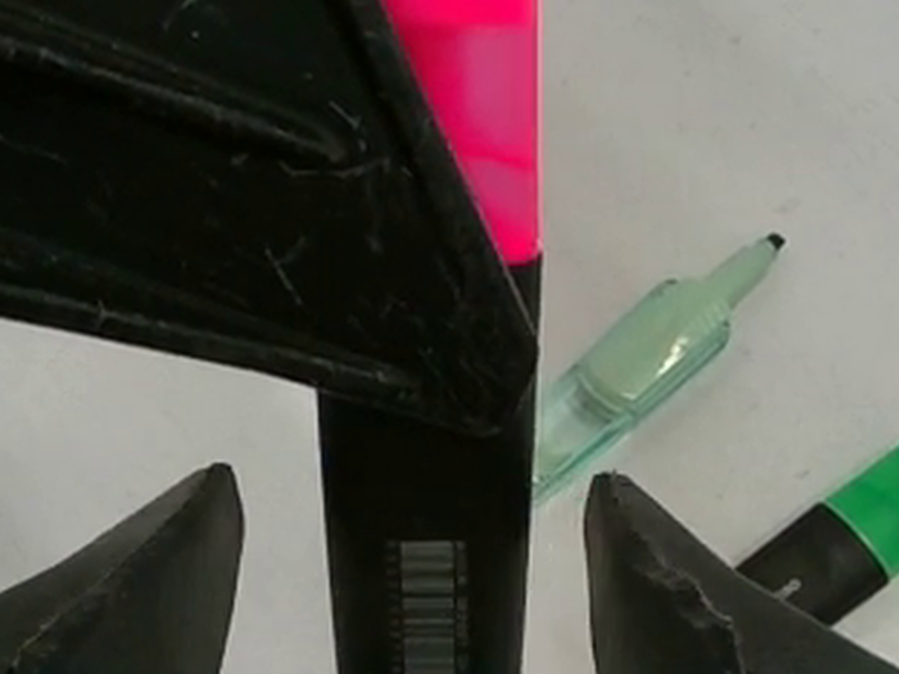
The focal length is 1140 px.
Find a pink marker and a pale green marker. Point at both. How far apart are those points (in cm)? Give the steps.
Pink marker: pixel (429, 504), depth ≈ 13.6 cm
Pale green marker: pixel (677, 328), depth ≈ 33.2 cm
Gap across the image ≈ 7.4 cm
Depth gap = 33.2 − 13.6 = 19.6 cm
Straight-line distance = √(gap across the image² + depth gap²) = √(7.4² + 19.6²) = 21.0 cm
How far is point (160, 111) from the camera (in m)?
0.106
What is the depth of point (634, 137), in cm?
37.8
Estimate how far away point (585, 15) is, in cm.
40.3
